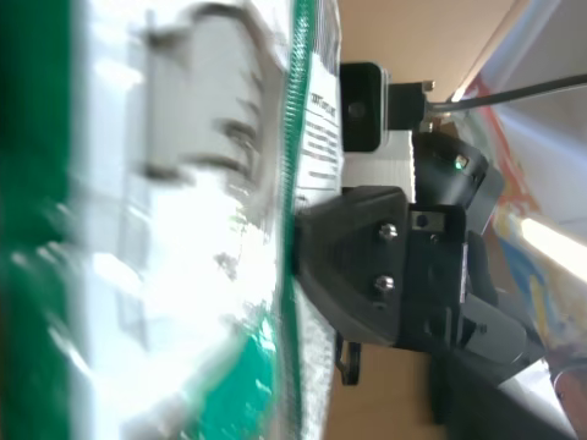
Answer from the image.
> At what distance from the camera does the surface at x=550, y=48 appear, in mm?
I'd say 2311 mm.
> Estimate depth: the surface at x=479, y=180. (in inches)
10.0 in or so.
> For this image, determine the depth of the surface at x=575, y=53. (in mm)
Roughly 2250 mm.
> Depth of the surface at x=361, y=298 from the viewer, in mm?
Approximately 127 mm.
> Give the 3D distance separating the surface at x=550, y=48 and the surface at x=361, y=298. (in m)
About 2.883 m, straight-line.
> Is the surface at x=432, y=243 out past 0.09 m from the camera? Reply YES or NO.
YES
